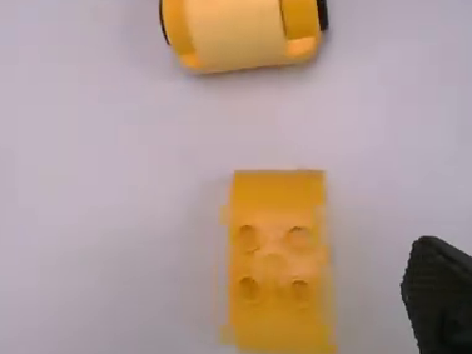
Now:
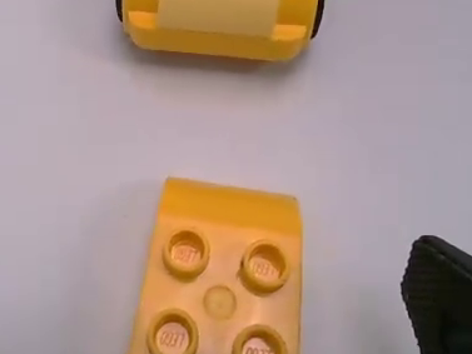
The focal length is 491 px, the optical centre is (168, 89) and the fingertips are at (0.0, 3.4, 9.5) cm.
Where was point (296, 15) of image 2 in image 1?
[302, 29]
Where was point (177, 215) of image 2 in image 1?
[241, 210]
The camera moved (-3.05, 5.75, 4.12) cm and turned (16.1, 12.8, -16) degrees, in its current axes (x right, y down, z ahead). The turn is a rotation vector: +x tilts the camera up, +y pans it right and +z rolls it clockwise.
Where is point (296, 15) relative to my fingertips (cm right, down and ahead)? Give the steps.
In image 1: (302, 29)
Lens distortion: small
With the camera's turn undone = (302, 29) rotated by (-16.1, -12.8, 16) degrees = (183, 190)
Disparity in y = 190 - 15 = 175 px
Pixels from centre = 190 - 89 = 101 px
Depth = (focal length × move down - pixels from centre × move ahead) / disparity = (491 × 5.75 - 101 × 4.12) / 175 = (2823.25 - 416.12) / 175 = 2407.13 / 175 = 13.8 cm
Right of the camera = (x - centre x) × depth / focal length = (296 - 168) × 13.8 / 491 = 3.6 cm
Down from the camera = (y - centre y) × depth / focal length = (15 - 89) × 13.8 / 491 = -2.1 cm
From the fingertips = (right, down, depth) - fingertips = (3.6, -2.1, 13.8) - (0.0, 3.4, 9.5) = (3.6, -5.5, 4.3) cm
Between the fingers? no
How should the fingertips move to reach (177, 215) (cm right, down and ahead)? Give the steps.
In image 1: (241, 210)
Lens distortion: small
With the camera's turn undone = (241, 210) rotated by (-16.1, -12.8, 16) degrees = (72, 372)
Disparity in y = 372 - 215 = 157 px
Pixels from centre = 372 - 89 = 283 px
Depth = (focal length × move down - pixels from centre × move ahead) / disparity = (491 × 5.75 - 283 × 4.12) / 157 = (2823.25 - 1165.96) / 157 = 1657.29 / 157 = 10.6 cm
Right of the camera = (x - centre x) × depth / focal length = (177 - 168) × 10.6 / 491 = 0.2 cm
Down from the camera = (y - centre y) × depth / focal length = (215 - 89) × 10.6 / 491 = 2.7 cm
From the fingertips = (right, down, depth) - fingertips = (0.2, 2.7, 10.6) - (0.0, 3.4, 9.5) = (0.2, -0.7, 1.1) cm
Between the fingers? maybe
